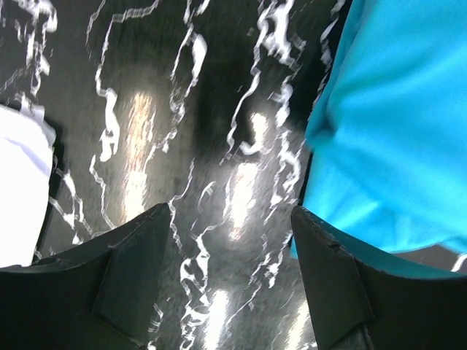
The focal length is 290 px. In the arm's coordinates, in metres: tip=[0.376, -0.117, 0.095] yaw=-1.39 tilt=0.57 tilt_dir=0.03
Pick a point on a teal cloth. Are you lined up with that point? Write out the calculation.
Teal cloth: pixel (387, 130)
Going straight down, the gripper lands at: (221, 169)
Offset right in the picture ≈ 0.096 m
Offset up in the picture ≈ 0.040 m
Picture right, in the arm's axes = (cos(yaw), sin(yaw)) = (cos(-1.39), sin(-1.39)) = (0.180, -0.984)
Picture up, in the arm's axes = (-sin(yaw), cos(yaw)) = (0.984, 0.180)
Move = offset right * picture right + offset up * picture up = 0.096 * (0.180, -0.984) + 0.040 * (0.984, 0.180) = (0.057, -0.087) m
Goal = tip + move = (0.376, -0.117) + (0.057, -0.087) = (0.433, -0.204) m
Distance to move = sqrt(0.057^2 + (-0.087)^2) = 0.104 m
Lined up (within 0.02 m)? 0.104 >= 0.02, so no
